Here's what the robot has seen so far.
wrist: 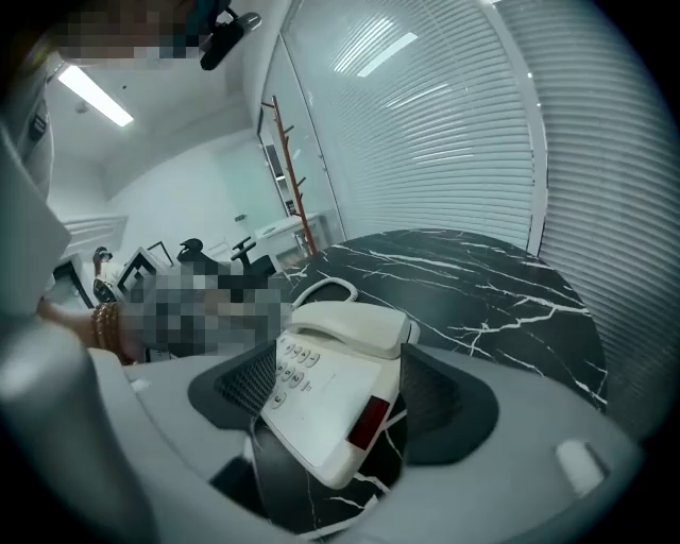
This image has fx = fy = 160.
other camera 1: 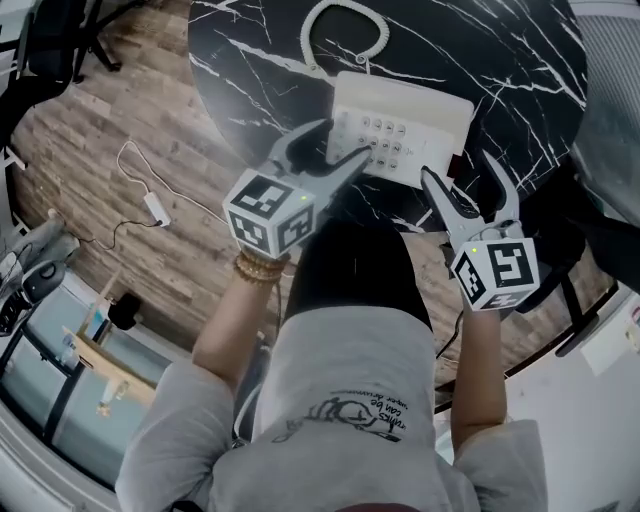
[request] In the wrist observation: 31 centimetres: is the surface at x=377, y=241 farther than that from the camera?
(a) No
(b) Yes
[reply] (b)
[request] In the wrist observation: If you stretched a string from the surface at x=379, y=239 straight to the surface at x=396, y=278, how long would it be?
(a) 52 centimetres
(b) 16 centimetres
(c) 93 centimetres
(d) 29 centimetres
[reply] (d)
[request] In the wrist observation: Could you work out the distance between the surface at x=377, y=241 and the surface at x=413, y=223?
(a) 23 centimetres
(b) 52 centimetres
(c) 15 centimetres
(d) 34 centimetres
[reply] (a)
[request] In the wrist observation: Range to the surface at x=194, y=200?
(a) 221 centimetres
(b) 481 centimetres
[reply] (a)
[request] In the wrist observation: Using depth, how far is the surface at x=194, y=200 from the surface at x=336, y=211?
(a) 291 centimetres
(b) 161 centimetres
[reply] (a)
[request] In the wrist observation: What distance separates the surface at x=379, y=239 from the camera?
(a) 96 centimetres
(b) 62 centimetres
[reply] (b)
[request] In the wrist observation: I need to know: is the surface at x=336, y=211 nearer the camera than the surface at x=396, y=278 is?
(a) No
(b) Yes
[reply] (a)
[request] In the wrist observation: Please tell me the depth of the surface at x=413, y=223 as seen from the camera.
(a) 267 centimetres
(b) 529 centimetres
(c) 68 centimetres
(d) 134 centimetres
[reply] (c)
